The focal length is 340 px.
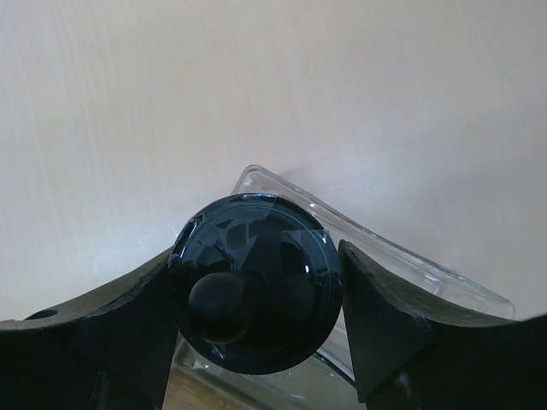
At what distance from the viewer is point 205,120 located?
24.7 centimetres

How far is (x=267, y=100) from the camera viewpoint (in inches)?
9.64

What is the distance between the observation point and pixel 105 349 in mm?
75

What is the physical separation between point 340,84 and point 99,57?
180mm

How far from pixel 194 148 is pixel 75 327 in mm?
196

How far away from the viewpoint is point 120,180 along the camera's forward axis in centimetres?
25.0

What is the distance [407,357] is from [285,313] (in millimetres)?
51

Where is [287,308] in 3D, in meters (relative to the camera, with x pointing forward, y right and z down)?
(0.112, 0.004, 0.034)

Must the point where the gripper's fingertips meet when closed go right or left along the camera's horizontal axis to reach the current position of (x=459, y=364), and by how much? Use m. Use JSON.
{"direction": "right", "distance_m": 0.034}

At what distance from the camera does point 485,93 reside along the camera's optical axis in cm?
23.8

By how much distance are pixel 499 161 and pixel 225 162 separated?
0.643 feet

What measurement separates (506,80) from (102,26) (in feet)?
0.975

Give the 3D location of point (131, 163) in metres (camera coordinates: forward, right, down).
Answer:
(0.250, -0.107, -0.033)

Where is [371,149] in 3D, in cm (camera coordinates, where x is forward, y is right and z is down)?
(24.2, 6.9, -4.1)

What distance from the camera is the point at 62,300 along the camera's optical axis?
253 millimetres

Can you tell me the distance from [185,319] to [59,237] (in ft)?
0.629

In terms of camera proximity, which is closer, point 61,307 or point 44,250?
point 61,307

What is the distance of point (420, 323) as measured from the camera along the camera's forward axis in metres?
0.063

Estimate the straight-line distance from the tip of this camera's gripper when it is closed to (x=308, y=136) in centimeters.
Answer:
12.2

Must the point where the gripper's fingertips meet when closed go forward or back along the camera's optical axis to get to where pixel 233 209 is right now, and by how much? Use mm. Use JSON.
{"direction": "back", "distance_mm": 33}

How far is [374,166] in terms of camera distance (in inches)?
9.52

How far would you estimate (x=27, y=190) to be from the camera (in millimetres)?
253

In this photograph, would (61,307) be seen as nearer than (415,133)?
Yes

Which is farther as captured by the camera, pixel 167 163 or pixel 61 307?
pixel 167 163

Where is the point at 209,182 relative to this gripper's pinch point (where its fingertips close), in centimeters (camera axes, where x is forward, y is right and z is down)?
(9.8, -4.2, -3.7)
